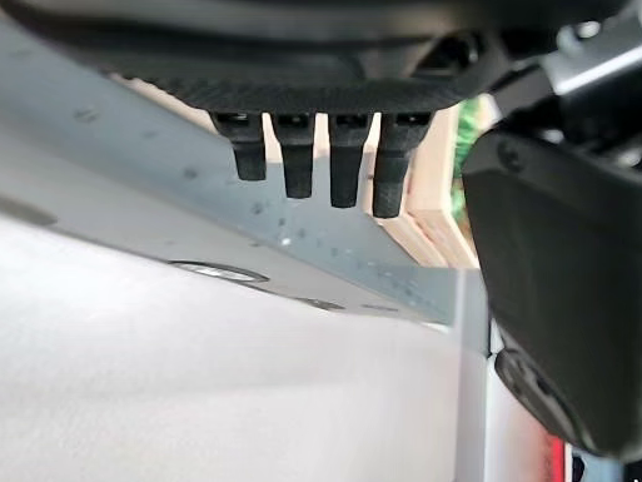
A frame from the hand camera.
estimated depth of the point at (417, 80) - 6.2 centimetres
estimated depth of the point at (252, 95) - 7.1 centimetres
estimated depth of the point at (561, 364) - 7.5 centimetres
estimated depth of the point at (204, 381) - 87.1 centimetres
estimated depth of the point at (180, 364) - 81.9 centimetres
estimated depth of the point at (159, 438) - 77.6 centimetres
